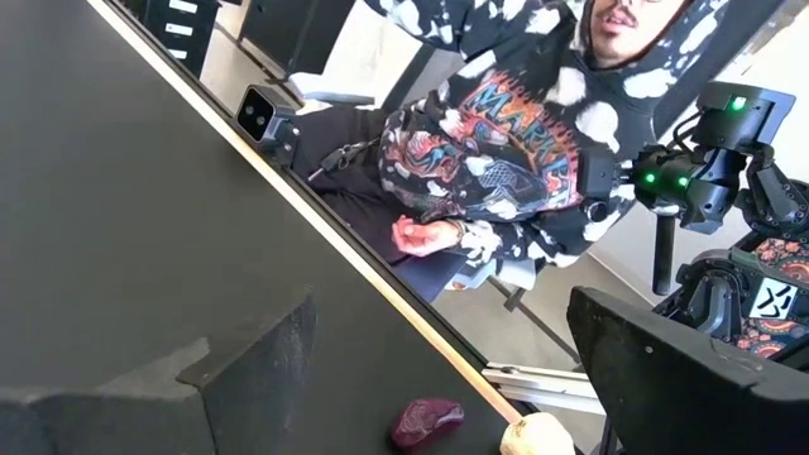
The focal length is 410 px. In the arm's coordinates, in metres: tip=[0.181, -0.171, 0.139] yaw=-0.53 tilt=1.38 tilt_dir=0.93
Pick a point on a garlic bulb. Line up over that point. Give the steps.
Garlic bulb: pixel (535, 436)
Where the gripper would land: below the image
Error right in the image ≈ 0.145 m
Error up in the image ≈ 0.067 m
Image right, in the arm's axes = (cos(yaw), sin(yaw)) = (cos(-0.53), sin(-0.53)) = (0.863, -0.506)
Image up, in the arm's axes = (-sin(yaw), cos(yaw)) = (0.506, 0.863)
Move = error right · image right + error up · image up = 0.145 · (0.863, -0.506) + 0.067 · (0.506, 0.863) = (0.159, -0.016) m
Goal = tip + move = (0.181, -0.171) + (0.159, -0.016) = (0.340, -0.187) m
Length of the move = √(0.159² + (-0.016)²) = 0.160 m
Already lined up (within 0.02 m)? 0.160 ≥ 0.02, so no
